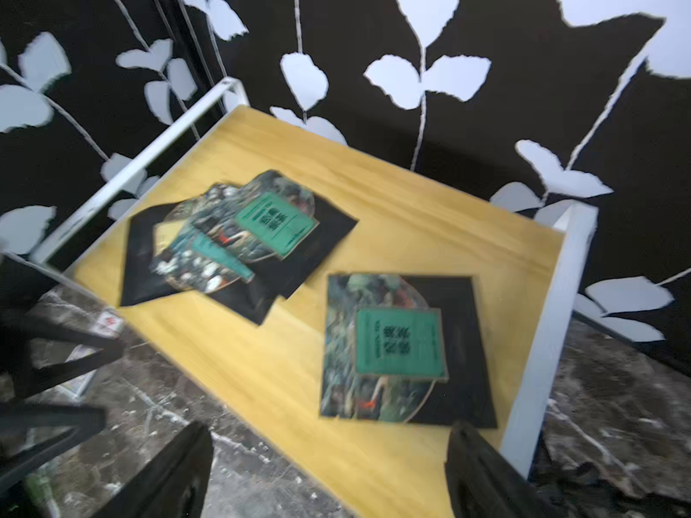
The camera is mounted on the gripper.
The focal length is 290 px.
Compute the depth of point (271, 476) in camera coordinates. 41.7 cm
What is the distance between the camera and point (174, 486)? 6.7 cm
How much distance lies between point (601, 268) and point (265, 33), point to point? 64.0 cm
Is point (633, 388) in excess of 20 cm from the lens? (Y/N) Y
